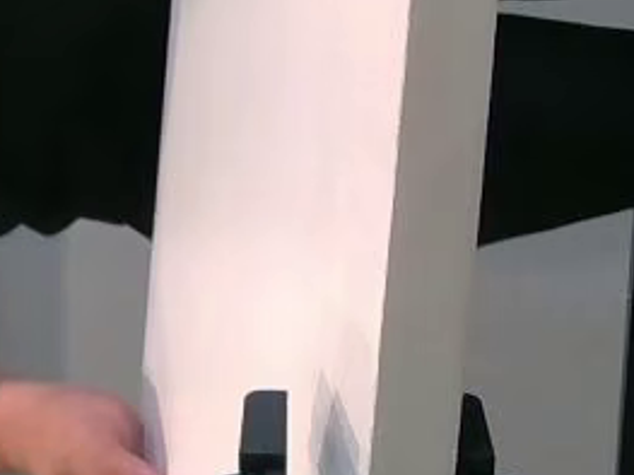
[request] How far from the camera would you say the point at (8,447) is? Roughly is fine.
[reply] 46 centimetres
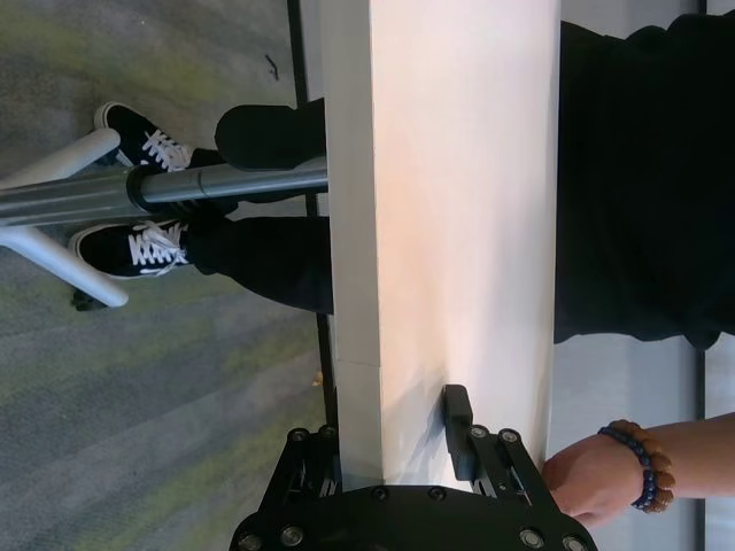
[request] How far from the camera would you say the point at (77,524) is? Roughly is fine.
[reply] 80 centimetres
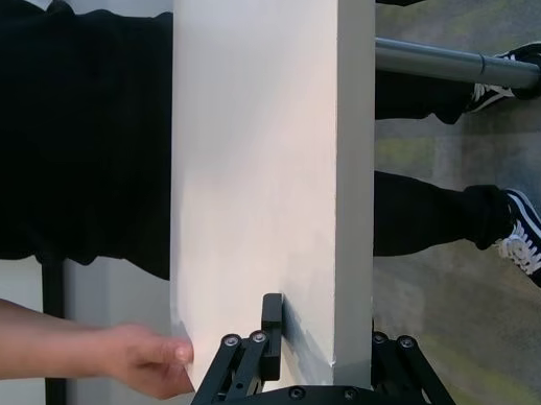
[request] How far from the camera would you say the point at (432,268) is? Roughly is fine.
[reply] 119 centimetres
